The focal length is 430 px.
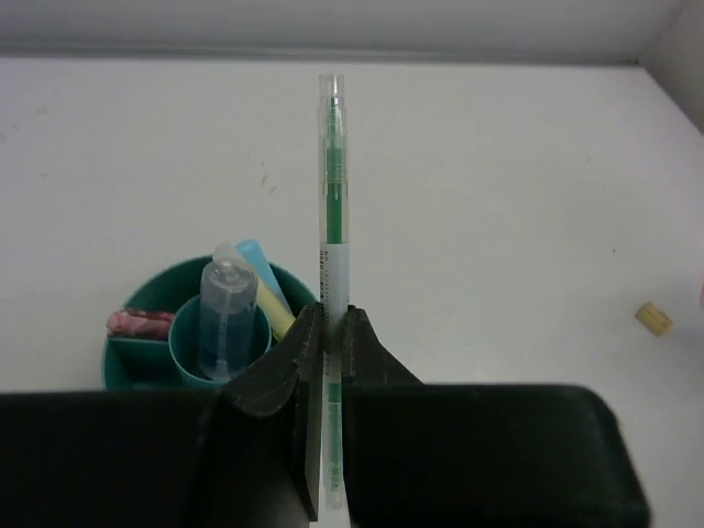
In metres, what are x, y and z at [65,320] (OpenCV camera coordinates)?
(-0.246, 0.047, 0.361)

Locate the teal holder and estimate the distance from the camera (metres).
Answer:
(131, 309), 0.270 metres

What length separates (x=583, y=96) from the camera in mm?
702

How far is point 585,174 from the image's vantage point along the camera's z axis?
23.48 inches

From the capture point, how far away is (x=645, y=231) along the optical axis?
0.559 metres

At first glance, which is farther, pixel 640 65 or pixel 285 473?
pixel 640 65

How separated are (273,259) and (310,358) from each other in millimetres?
340

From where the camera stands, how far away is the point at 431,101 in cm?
61.3

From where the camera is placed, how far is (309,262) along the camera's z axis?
436 mm

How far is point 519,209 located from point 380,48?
0.353 metres

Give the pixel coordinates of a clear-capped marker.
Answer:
(228, 303)

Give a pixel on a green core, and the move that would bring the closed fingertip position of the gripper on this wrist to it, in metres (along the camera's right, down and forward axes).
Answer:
(333,199), offset (0.000, -0.038, -0.021)

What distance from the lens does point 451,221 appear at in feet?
1.648

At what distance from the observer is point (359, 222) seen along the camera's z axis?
0.475 meters

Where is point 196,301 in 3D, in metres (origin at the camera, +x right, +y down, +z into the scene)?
(-0.100, 0.023, 0.270)

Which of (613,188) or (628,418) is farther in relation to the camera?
(613,188)

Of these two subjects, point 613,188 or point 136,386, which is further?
point 613,188

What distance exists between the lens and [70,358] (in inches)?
13.67

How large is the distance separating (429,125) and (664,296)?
0.359 meters

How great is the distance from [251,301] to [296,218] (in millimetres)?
221
